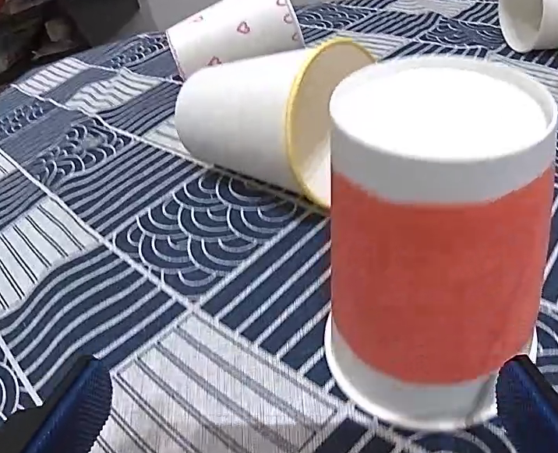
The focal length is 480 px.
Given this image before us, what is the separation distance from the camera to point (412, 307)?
0.352 ft

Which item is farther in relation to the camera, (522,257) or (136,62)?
(136,62)

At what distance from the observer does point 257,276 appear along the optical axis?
0.196 metres

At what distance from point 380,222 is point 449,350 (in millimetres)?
41

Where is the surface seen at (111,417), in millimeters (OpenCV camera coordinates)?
(-60, 67, 153)

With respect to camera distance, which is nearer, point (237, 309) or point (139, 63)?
point (237, 309)

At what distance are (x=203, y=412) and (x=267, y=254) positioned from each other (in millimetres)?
77

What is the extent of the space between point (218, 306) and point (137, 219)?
8.3 cm

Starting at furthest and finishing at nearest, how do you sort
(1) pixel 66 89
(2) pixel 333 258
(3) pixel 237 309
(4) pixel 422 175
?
1. (1) pixel 66 89
2. (3) pixel 237 309
3. (2) pixel 333 258
4. (4) pixel 422 175

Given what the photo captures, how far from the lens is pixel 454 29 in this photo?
0.379m

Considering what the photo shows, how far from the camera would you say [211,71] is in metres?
0.233

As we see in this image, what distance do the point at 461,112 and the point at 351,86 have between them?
2.9 centimetres

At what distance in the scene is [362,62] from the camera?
8.16 inches

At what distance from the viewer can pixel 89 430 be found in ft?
0.314

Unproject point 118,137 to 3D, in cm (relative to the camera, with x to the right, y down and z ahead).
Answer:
(-11.5, -6.3, 32.6)

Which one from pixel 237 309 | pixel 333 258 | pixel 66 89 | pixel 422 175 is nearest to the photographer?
pixel 422 175

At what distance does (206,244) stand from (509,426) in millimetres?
153

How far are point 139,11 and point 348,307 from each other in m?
1.058

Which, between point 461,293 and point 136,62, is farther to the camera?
point 136,62

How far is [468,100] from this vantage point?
0.100 metres

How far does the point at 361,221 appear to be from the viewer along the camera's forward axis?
104 millimetres

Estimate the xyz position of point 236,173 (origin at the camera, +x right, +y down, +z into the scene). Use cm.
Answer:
(-2.3, -2.9, 25.8)

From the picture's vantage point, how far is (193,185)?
258 millimetres
